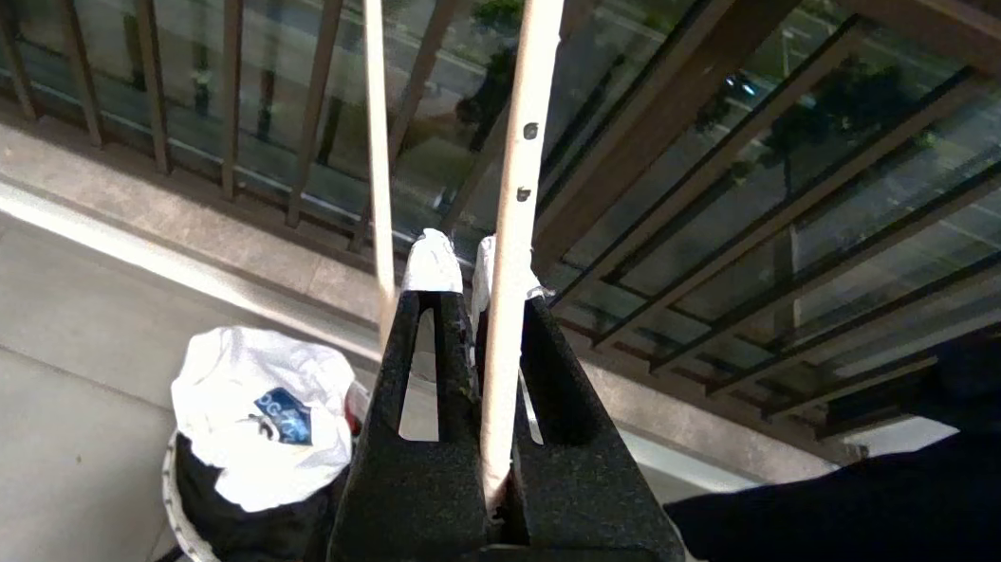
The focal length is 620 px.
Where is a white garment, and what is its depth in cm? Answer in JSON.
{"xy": [261, 385], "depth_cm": 84.8}
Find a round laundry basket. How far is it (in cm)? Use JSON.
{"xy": [194, 546], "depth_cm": 86.7}
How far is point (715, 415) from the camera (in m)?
1.212
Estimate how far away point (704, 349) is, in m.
1.068
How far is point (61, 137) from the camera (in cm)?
108.0
